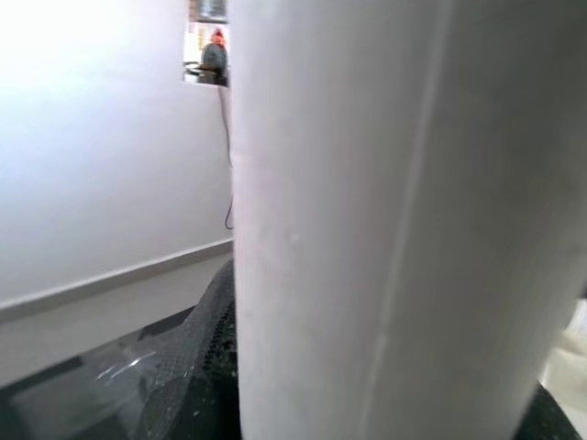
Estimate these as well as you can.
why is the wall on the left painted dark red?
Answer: It isn't, that wall is white
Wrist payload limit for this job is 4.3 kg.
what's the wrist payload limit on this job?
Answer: 4.3 kg
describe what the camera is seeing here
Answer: A big, blurry, pale column-like object blocks much of the view, with a plain wall, a thin hanging cord, a black mesh-like item and a dark glossy surface behind it.
Would the spot at pixel (194,387) be more than 3 centimetres from the camera in this shot? (yes/no)
Answer: yes
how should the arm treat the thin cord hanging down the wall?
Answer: Keep clear, don't snag or pull it
